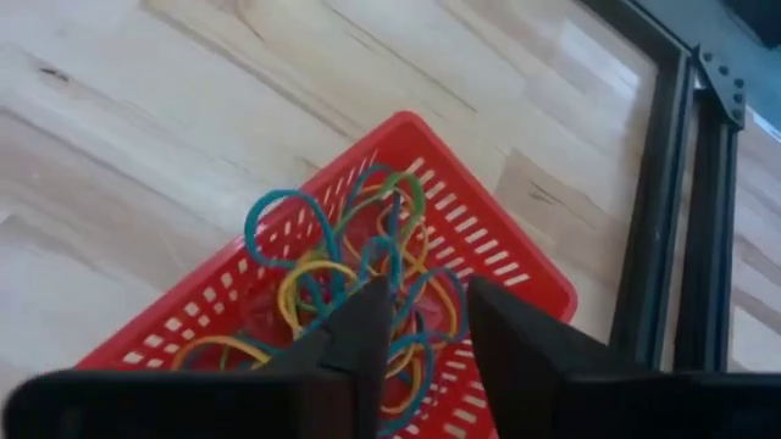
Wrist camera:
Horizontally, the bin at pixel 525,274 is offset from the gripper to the right.
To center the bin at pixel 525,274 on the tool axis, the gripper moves 5 cm to the right and 3 cm down.
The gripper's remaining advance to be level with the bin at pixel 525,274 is 6 cm.
